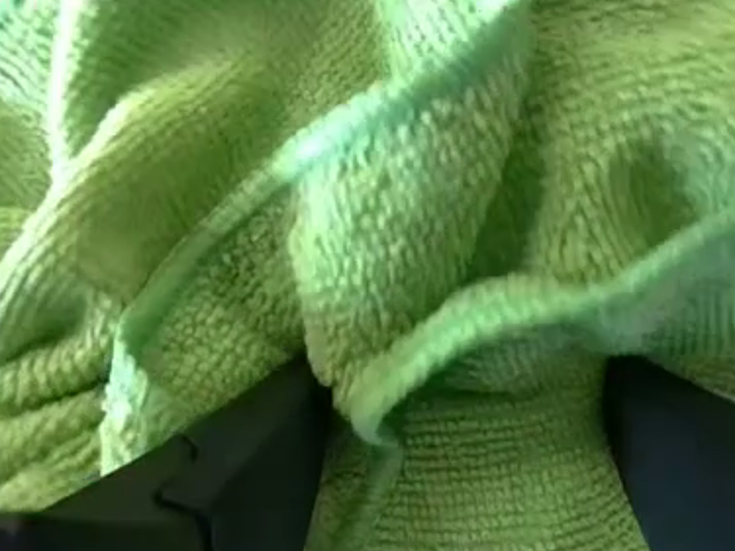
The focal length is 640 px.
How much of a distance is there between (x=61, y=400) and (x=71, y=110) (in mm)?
42

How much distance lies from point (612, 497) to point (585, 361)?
0.025 metres

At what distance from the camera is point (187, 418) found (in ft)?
0.297

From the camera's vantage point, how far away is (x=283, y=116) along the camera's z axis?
93mm

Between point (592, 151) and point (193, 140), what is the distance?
0.180 feet

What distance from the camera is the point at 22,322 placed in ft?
0.307

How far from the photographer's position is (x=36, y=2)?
97mm

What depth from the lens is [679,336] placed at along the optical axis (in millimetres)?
91

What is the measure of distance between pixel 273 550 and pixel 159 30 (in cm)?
7.1

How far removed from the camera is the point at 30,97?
0.100m

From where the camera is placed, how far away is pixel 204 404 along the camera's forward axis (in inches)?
3.59

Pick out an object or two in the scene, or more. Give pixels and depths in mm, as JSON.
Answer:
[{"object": "green towel", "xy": [434, 357], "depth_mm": 83}]

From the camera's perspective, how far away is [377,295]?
0.274 feet

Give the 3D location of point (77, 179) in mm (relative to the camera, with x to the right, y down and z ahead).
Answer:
(-38, -13, 88)

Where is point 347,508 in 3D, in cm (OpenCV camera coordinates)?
(-0.3, 3.6, 9.9)
